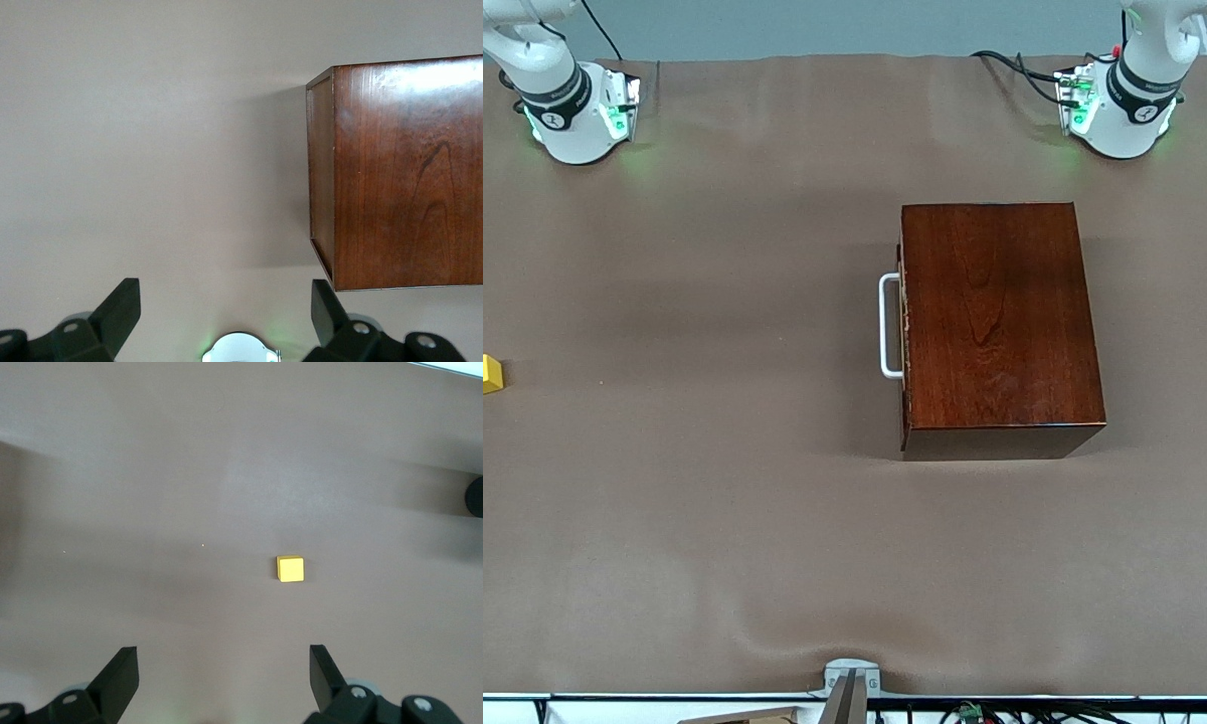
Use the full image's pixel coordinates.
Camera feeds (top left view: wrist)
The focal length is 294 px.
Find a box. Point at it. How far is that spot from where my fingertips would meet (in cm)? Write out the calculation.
Where the fingertips would meet: at (225, 294), depth ≈ 16.4 cm
Box: at (407, 173), depth ≈ 42.4 cm
Ahead = object depth - fingertip depth = 42.4 - 16.4 = 26.0 cm
Right of the fingertips ≈ 25.0 cm
Down from the fingertips ≈ -7.7 cm
Straight-line distance = √(ahead² + right² + down²) = √(26.0² + 25.0² + (-7.7)²) = 36.9 cm
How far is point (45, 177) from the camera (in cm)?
66.2
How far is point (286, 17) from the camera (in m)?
0.579
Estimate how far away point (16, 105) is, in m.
0.631
